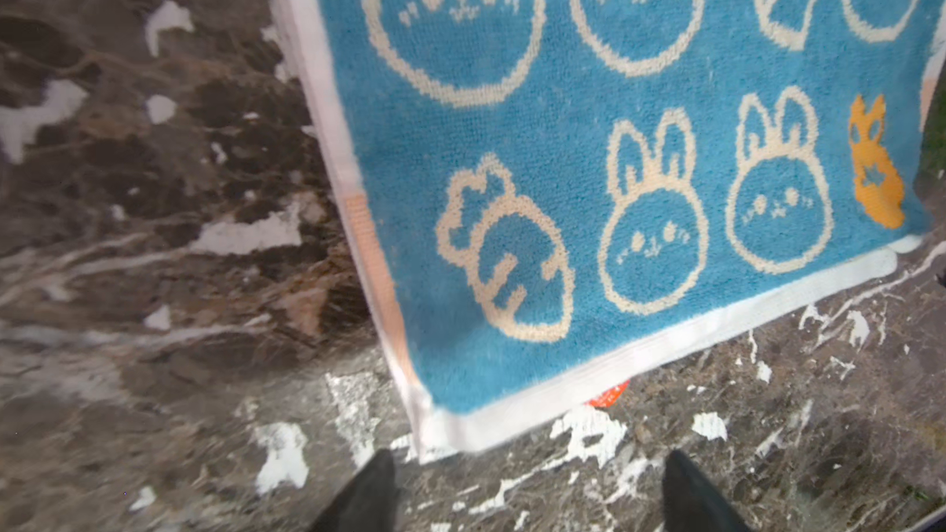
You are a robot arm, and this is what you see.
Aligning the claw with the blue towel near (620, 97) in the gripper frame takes 3 centimetres right and 7 centimetres up.
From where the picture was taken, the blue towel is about 13 centimetres away.
